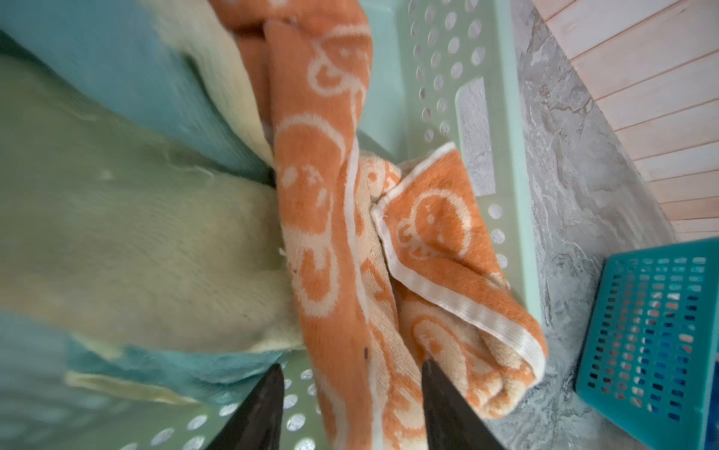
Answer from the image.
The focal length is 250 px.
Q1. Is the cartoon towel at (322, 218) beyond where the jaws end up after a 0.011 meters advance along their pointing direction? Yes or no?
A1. yes

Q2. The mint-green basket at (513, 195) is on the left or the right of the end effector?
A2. right

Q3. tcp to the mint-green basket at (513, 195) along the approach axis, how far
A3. 3.4 inches

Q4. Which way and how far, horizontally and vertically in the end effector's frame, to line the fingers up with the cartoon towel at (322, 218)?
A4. 0.4 inches left, then 2.0 inches up

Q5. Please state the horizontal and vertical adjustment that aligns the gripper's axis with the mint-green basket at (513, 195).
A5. 4.0 inches right, then 1.4 inches up

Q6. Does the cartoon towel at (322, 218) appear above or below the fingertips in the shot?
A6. above

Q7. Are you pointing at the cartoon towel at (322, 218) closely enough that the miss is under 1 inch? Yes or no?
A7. no

